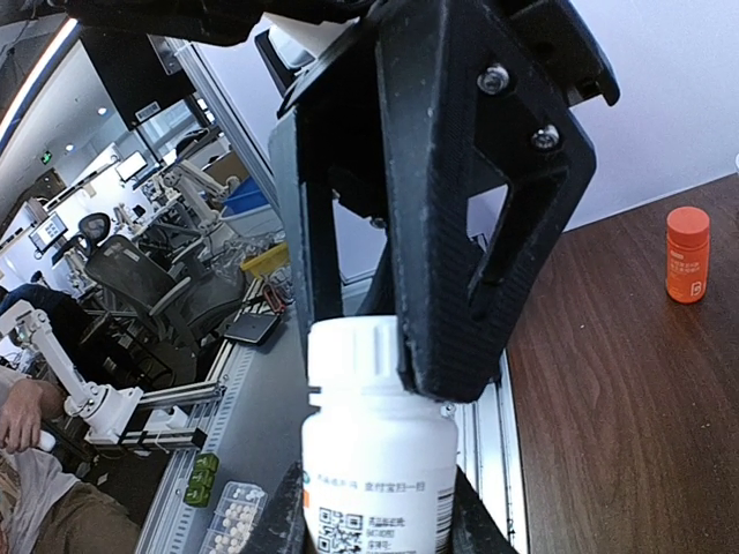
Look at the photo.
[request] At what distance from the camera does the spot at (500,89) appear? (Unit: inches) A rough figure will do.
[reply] It's roughly 3 inches from the lens.
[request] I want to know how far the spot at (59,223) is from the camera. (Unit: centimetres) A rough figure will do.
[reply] Somewhere near 259 centimetres.
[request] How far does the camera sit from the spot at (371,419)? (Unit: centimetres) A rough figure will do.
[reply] 6 centimetres from the camera.
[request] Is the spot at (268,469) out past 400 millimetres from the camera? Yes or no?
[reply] yes
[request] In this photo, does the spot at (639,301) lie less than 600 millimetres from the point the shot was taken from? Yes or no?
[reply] yes
